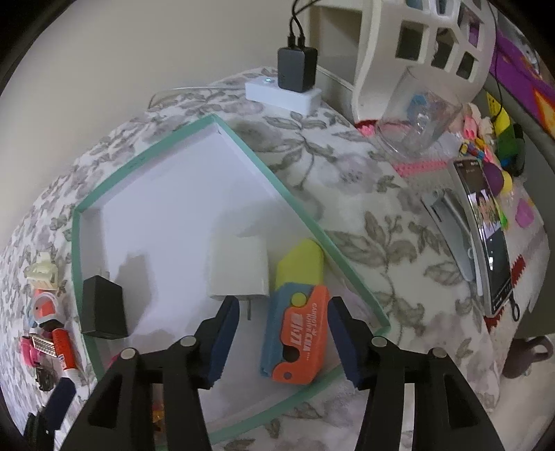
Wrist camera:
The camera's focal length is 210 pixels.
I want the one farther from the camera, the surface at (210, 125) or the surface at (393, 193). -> the surface at (210, 125)
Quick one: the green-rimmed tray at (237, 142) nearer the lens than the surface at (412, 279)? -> no
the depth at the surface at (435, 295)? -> approximately 15.5 cm
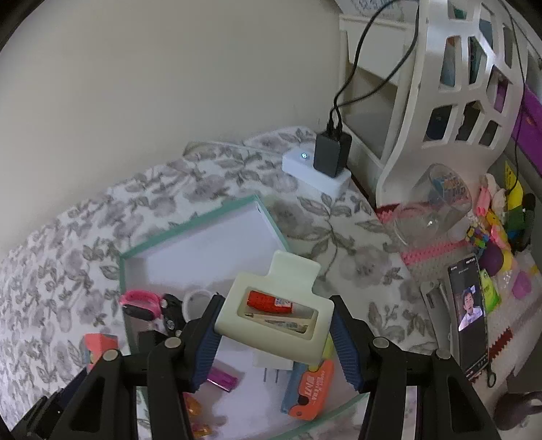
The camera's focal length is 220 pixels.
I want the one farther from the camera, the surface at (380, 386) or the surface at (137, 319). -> the surface at (137, 319)
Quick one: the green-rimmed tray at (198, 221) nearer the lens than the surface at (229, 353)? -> no
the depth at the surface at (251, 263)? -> approximately 28.5 cm
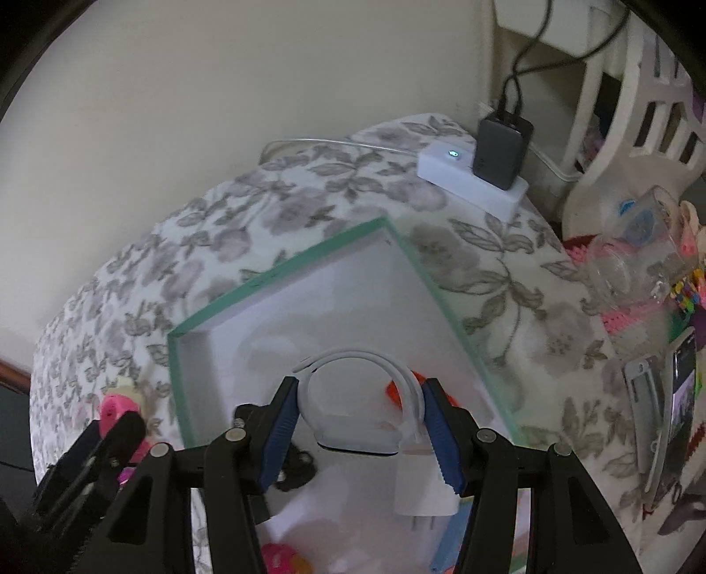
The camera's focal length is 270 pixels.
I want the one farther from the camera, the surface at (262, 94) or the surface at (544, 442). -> the surface at (262, 94)
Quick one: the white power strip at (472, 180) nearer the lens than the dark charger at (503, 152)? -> no
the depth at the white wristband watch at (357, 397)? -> approximately 19.1 cm
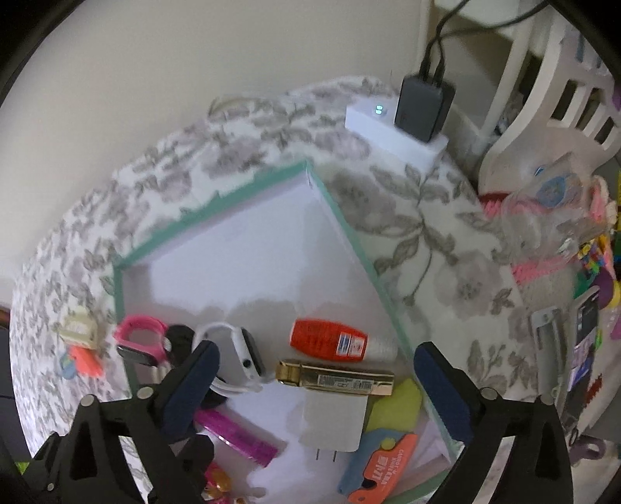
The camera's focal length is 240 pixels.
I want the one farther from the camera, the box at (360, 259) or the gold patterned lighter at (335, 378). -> the box
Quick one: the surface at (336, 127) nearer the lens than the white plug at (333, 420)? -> no
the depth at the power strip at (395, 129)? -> approximately 20.5 cm
